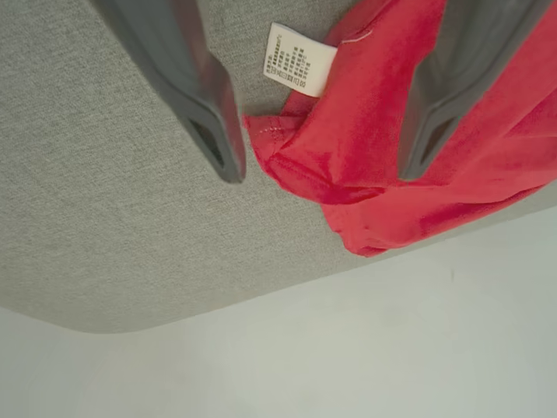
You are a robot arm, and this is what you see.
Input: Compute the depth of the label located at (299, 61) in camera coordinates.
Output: 7.1 in
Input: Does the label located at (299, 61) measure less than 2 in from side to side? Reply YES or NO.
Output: YES
